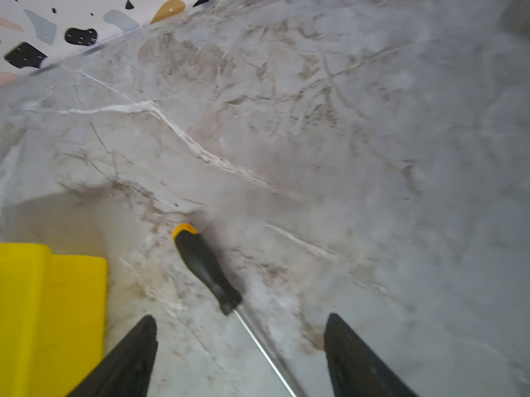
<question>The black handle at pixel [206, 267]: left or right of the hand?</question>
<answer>Left.</answer>
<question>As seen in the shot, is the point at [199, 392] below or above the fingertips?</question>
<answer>Below.</answer>
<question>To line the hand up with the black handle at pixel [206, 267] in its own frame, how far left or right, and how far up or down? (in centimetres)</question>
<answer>Left by 2.8 cm, down by 5.0 cm.</answer>
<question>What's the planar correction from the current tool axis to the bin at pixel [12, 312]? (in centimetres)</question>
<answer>Left by 24.9 cm, down by 12.9 cm.</answer>
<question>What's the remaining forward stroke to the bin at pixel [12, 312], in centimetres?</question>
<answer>10.8 cm.</answer>
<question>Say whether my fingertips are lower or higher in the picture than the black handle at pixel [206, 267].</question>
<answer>Lower.</answer>
